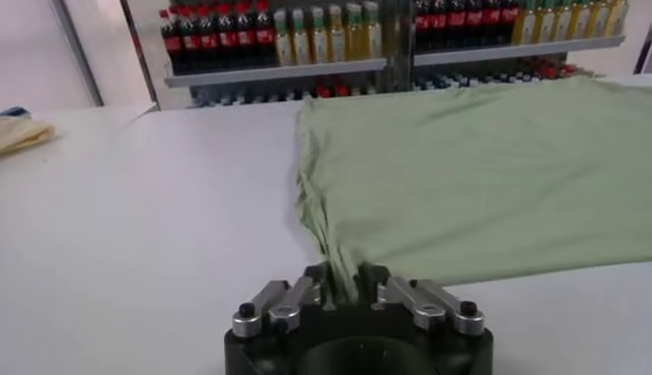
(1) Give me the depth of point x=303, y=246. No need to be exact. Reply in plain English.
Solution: Along the camera's viewing axis, point x=303, y=246 is 24cm out.
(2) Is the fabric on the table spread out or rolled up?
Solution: It is mostly spread out flat, with some wrinkles along its left edge.
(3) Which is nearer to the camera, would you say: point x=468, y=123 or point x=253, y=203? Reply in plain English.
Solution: Comparing point x=468, y=123 with point x=253, y=203, the nearer to the camera is point x=253, y=203.
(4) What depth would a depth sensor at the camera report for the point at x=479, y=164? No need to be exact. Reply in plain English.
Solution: The distance between the lens and the point at x=479, y=164 is 32cm.
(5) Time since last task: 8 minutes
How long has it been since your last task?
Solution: It has been 8 minutes since my last task.
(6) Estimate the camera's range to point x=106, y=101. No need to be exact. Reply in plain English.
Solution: The z-distance from the camera to point x=106, y=101 is 203cm.
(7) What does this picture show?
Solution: It shows a gripper pinching the corner of a light green cloth on a white table, with shelves of bottled drinks in the background.
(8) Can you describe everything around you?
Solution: I see a white table with a large piece of pale green fabric on it, and my gripper is holding a bunched corner of the fabric. Behind the table are shelves of bottles, some dark with red caps and others yellowish. Something tan or yellowish lies at the far left of the table.
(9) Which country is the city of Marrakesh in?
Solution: Morocco
